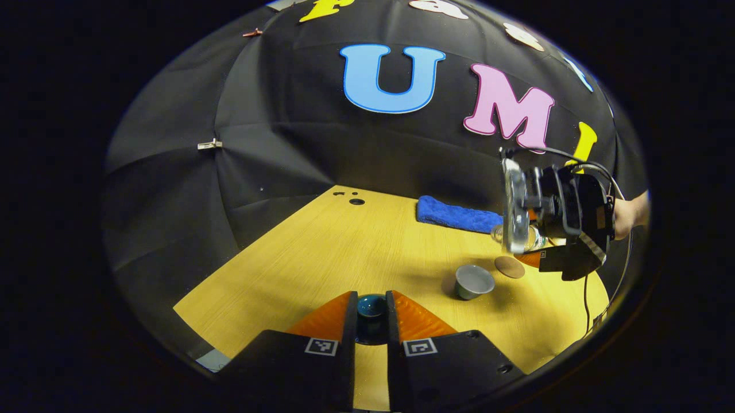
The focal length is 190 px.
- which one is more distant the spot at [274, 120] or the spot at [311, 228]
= spot at [274, 120]
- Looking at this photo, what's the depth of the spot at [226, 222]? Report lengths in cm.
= 58.7
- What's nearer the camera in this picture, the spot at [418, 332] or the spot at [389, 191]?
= spot at [418, 332]
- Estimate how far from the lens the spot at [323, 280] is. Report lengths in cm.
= 30.4
